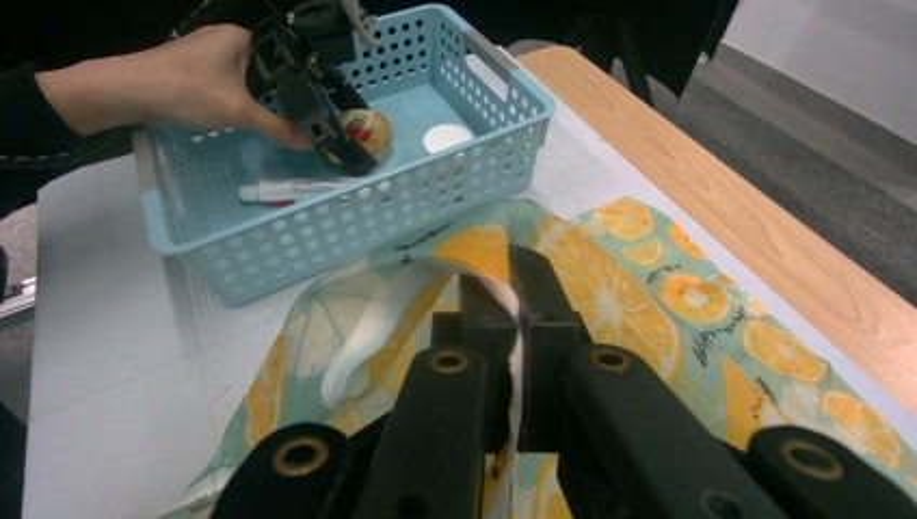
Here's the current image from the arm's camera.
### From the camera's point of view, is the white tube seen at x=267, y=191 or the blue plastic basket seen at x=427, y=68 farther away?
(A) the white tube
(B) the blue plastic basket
B

